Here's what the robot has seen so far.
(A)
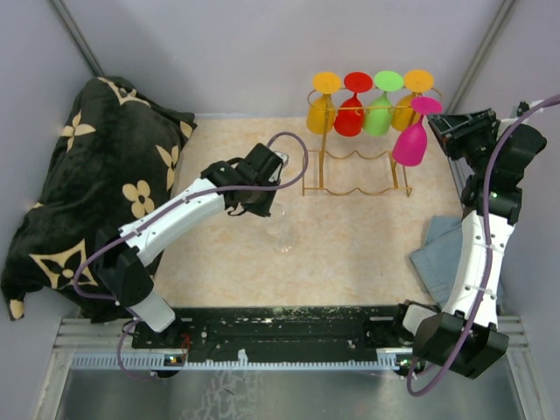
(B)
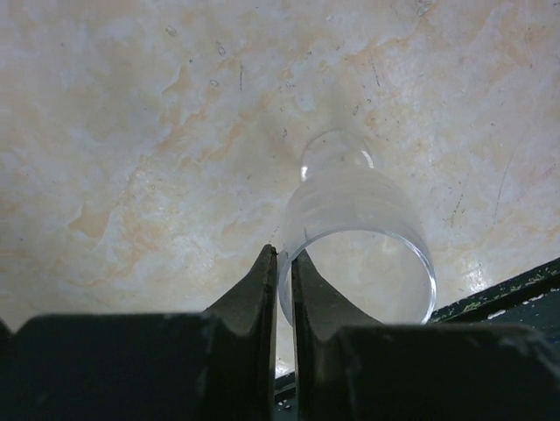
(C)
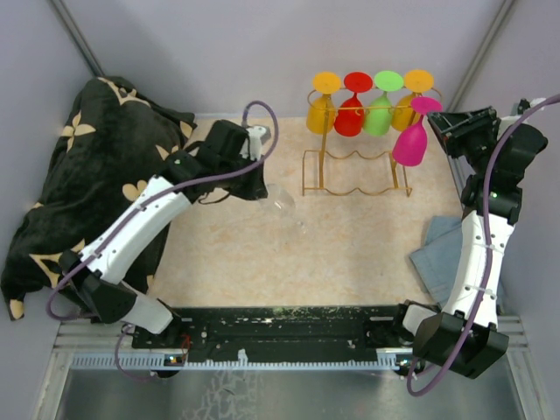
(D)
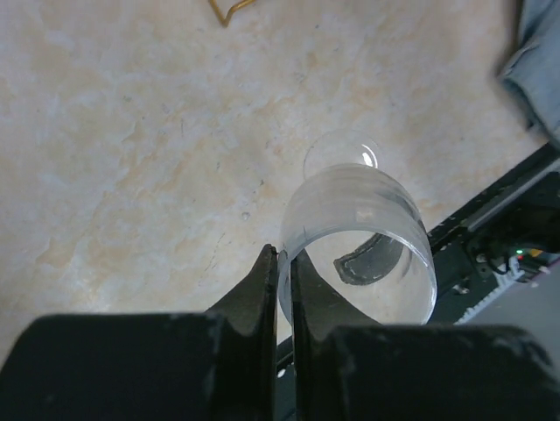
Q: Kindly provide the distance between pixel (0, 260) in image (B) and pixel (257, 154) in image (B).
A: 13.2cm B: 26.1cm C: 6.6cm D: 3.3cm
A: B: 26.1cm
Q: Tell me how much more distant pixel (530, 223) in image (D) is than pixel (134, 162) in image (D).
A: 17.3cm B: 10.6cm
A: B: 10.6cm
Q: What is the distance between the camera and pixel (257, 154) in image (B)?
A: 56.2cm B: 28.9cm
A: B: 28.9cm
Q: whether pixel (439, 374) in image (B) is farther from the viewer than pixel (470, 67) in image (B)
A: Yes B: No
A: B: No
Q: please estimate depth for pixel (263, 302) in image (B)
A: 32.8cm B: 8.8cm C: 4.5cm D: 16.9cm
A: B: 8.8cm
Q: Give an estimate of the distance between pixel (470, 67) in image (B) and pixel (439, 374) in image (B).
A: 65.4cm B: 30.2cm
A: B: 30.2cm
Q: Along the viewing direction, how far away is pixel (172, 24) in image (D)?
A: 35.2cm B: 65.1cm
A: A: 35.2cm
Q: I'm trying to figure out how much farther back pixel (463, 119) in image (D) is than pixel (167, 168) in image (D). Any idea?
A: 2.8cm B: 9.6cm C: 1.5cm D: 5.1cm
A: B: 9.6cm
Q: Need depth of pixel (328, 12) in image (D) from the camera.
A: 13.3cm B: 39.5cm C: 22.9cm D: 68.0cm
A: B: 39.5cm
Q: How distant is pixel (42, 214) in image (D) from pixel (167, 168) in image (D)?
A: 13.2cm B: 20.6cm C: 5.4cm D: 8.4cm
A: A: 13.2cm
